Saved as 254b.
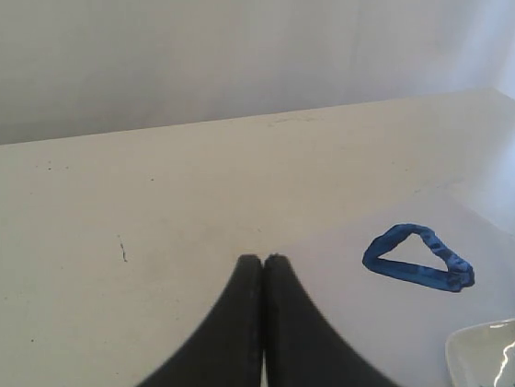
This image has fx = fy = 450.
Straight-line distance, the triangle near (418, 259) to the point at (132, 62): 47 cm.
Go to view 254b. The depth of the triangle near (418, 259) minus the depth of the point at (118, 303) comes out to 8 cm.
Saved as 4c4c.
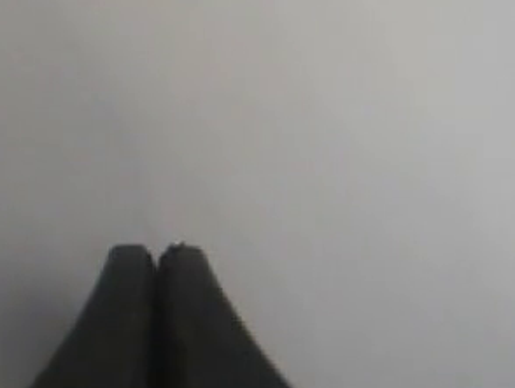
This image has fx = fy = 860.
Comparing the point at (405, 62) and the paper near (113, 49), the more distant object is the point at (405, 62).
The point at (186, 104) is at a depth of 14 cm.
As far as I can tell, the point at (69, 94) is 13 cm from the camera.
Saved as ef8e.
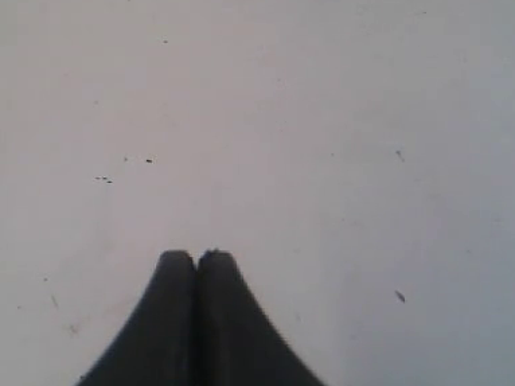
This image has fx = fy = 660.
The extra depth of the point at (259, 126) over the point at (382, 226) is 4 cm.
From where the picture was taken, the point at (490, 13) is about 39 cm away.
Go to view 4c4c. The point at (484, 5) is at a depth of 18 cm.
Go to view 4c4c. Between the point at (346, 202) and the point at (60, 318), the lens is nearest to the point at (60, 318).
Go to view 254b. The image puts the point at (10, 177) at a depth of 53 cm.
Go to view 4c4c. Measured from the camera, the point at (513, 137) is 18 cm away.
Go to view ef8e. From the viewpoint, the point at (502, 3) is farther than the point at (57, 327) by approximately 13 cm.
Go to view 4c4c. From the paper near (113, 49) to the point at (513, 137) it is 8 cm.
